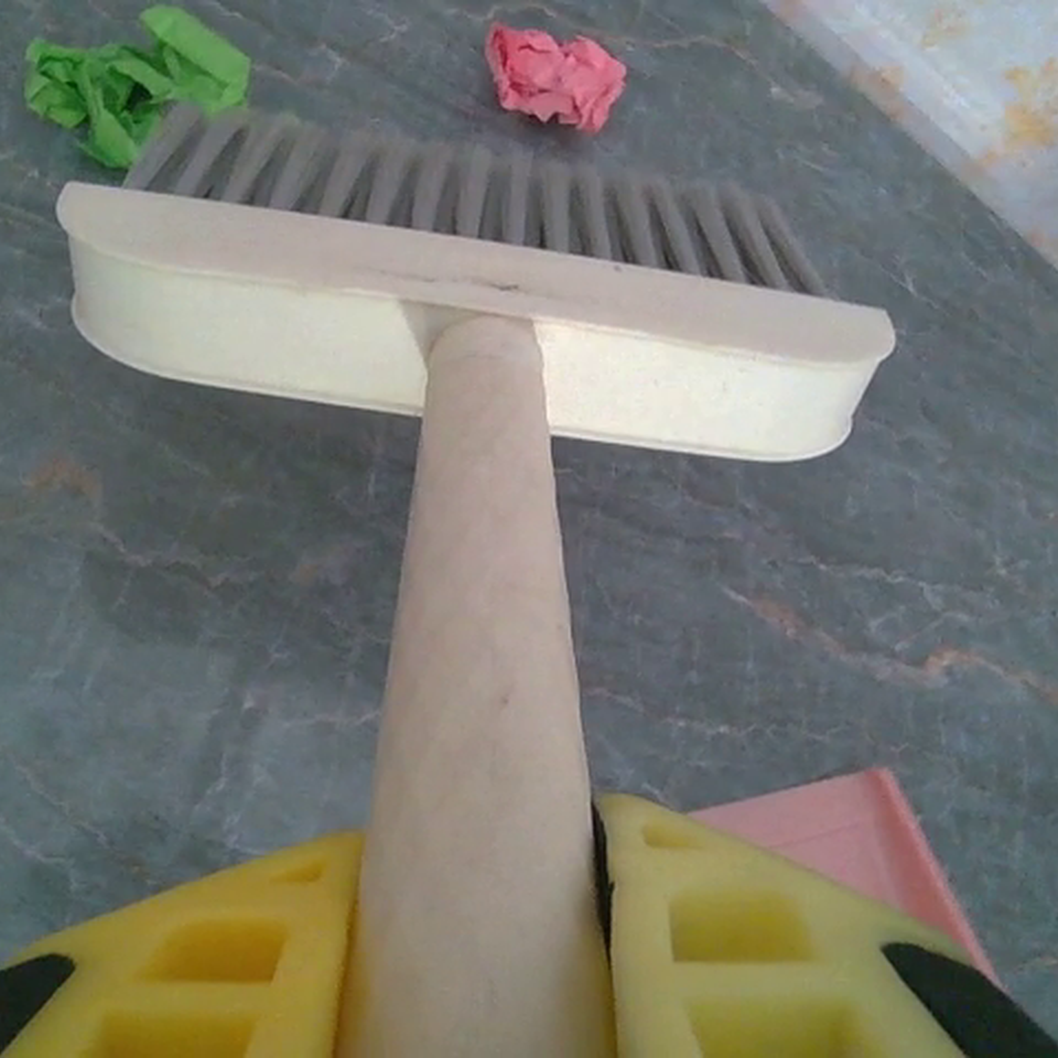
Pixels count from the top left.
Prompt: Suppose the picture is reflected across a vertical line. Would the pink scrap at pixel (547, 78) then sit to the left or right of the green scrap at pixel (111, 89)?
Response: left

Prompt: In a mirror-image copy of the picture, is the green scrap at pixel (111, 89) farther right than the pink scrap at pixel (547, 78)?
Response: yes

